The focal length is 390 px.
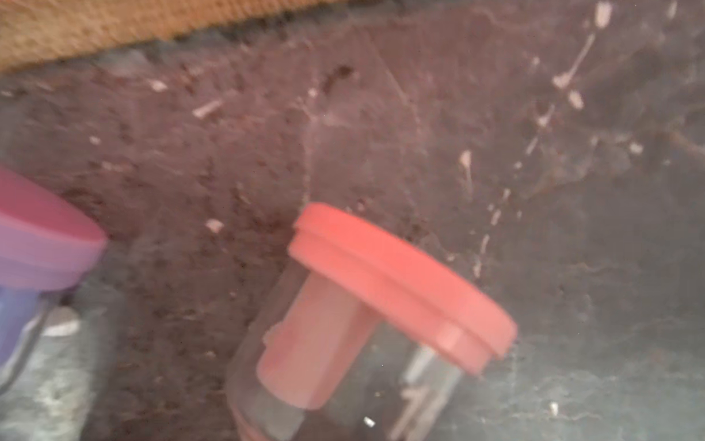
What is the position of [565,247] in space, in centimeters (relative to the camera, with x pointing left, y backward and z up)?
(-5.4, -12.0, -0.8)

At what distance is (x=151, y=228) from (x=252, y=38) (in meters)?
0.049

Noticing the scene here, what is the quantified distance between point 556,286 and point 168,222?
4.09 inches

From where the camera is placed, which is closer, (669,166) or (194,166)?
(194,166)

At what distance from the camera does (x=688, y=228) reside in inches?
5.19

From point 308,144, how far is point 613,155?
8.2cm

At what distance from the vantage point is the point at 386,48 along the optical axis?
10.3 centimetres

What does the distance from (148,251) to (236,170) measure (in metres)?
0.028

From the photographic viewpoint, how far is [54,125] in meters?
0.077

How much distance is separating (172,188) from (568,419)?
0.405 ft

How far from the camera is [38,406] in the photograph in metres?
0.076

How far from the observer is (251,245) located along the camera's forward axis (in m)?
0.093

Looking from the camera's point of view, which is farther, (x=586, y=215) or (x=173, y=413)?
(x=586, y=215)

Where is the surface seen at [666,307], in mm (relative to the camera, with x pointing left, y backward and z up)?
(-84, -131, -24)

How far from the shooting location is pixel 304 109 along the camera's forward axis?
9.7 centimetres

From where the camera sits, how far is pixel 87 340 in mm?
80

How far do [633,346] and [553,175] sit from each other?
0.169 feet

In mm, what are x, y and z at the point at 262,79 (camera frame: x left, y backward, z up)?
(22, -93, 31)

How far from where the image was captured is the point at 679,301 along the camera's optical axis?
13.2 cm

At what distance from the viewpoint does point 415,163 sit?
106mm
